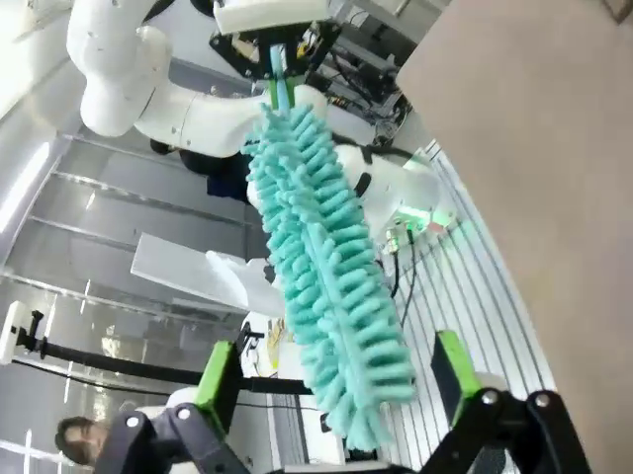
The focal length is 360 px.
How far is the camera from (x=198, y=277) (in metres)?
0.775

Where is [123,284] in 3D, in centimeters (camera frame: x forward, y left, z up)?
(251.2, 153.0, -31.7)

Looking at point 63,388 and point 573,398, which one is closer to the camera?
point 573,398

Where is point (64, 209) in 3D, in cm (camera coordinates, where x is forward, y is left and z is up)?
(245.1, 211.6, 29.3)

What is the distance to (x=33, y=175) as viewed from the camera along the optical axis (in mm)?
2303

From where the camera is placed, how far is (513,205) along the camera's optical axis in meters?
0.427

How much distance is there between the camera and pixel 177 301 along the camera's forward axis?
2711mm

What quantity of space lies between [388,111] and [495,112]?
5.751ft

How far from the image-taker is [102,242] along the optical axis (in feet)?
8.370

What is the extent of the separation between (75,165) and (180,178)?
3.555 feet

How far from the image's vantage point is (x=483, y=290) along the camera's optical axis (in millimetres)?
599

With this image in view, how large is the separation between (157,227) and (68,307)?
3.647 ft

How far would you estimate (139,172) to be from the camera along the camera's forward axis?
10.224 feet

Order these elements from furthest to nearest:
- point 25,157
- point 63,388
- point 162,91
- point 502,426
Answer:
point 25,157 > point 63,388 > point 162,91 > point 502,426

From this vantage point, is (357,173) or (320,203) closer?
(320,203)

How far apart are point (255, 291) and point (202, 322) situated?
2.184m

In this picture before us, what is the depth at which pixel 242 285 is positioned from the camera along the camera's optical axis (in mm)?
799

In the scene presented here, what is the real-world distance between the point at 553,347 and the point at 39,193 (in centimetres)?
332.4

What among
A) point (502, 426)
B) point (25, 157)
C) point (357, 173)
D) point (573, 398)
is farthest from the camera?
point (25, 157)

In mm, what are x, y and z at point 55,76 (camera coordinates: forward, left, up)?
(2139, 2169, 1398)

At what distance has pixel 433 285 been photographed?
0.706 m

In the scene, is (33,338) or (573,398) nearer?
(573,398)

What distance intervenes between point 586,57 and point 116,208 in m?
3.242
